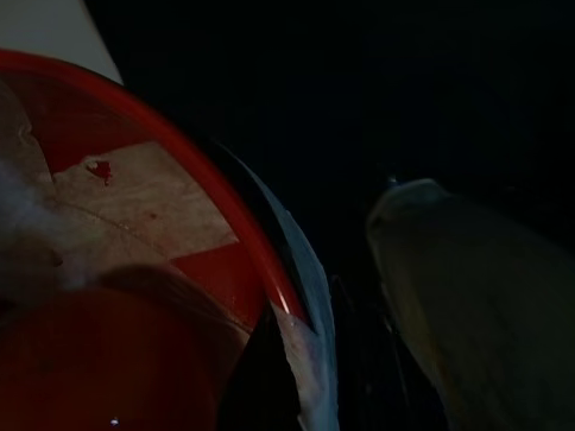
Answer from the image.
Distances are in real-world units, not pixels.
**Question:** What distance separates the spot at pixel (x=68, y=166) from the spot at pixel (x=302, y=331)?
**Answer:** 2.8 inches

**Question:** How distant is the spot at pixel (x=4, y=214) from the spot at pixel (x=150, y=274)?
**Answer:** 1.6 inches

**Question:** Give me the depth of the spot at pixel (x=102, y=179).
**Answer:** 4.3 inches

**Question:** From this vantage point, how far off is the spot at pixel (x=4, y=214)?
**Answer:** 4.7 inches

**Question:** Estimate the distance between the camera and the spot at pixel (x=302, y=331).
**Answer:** 2.7 inches

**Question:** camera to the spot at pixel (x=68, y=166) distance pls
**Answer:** 4.3 inches

